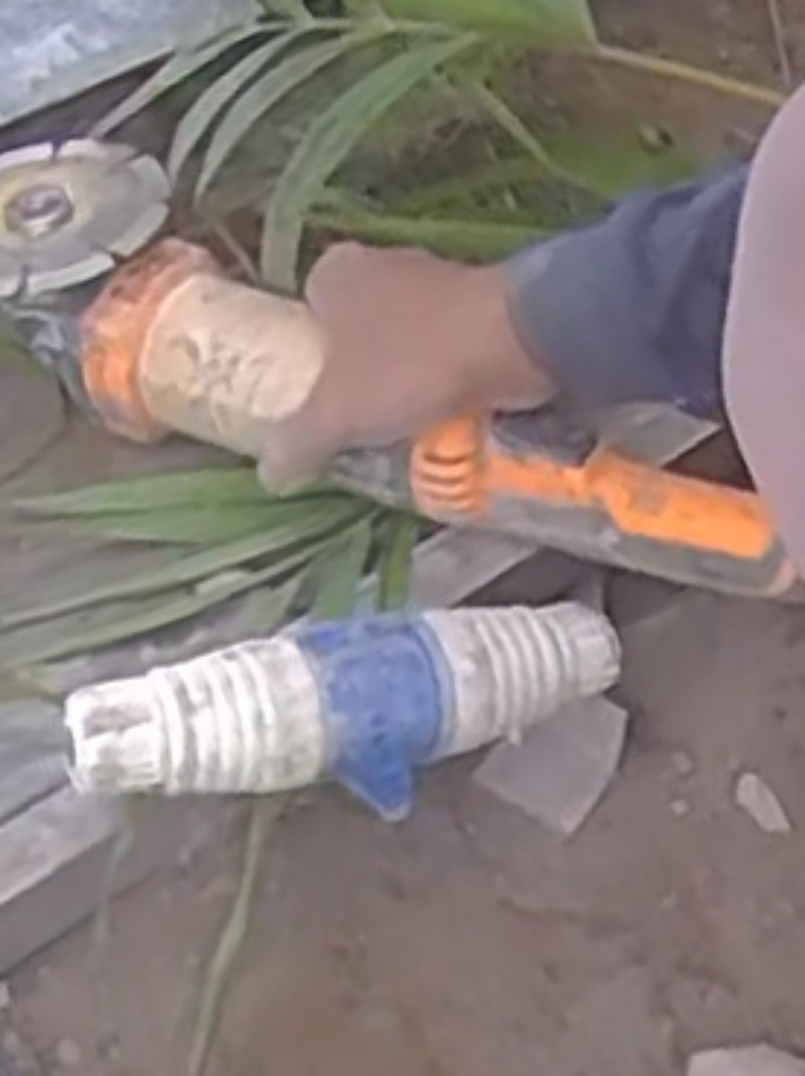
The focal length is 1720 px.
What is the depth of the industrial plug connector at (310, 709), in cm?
57.2
